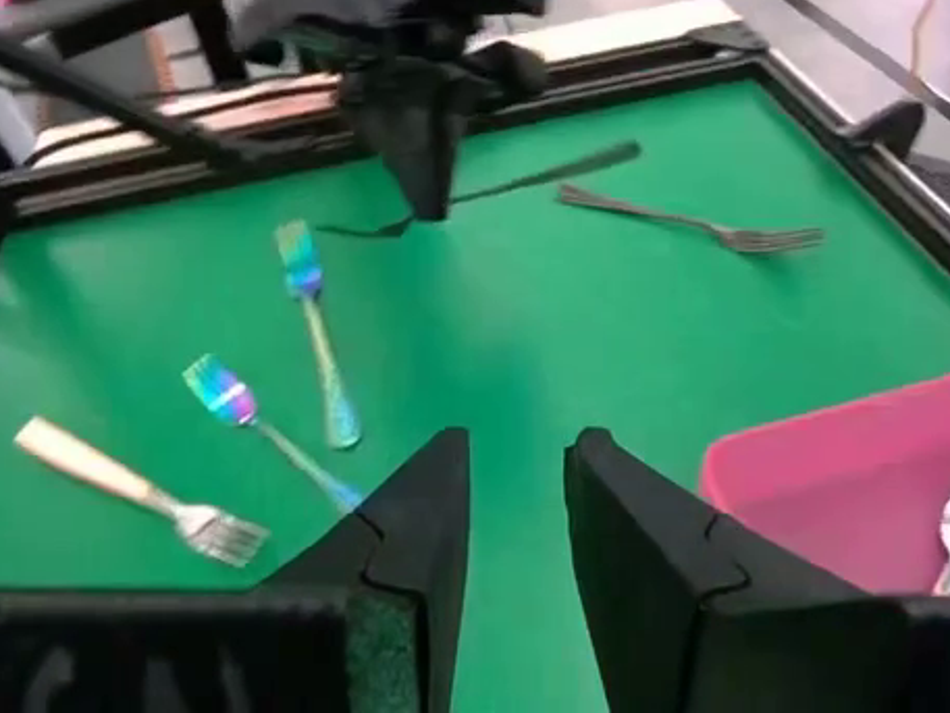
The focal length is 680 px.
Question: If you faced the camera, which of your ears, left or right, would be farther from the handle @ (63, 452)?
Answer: left

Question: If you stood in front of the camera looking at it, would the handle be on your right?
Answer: yes

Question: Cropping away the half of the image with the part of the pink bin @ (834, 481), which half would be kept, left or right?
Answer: left

